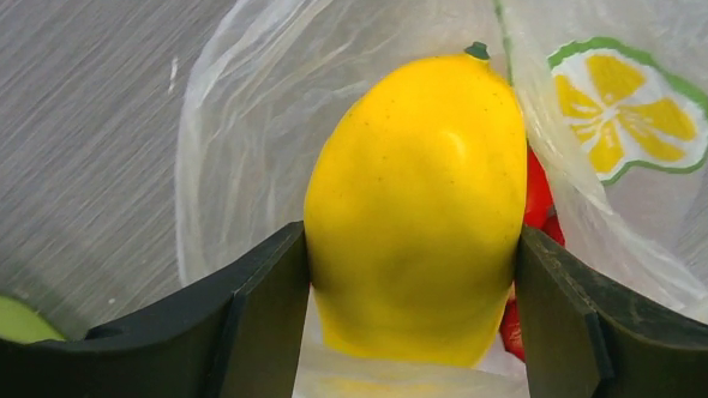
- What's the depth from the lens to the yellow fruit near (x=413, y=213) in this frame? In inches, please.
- Roughly 4.8 inches.
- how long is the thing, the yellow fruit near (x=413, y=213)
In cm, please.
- Estimated 7.9 centimeters.
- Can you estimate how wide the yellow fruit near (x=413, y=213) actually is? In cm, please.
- Close to 5.5 centimeters.
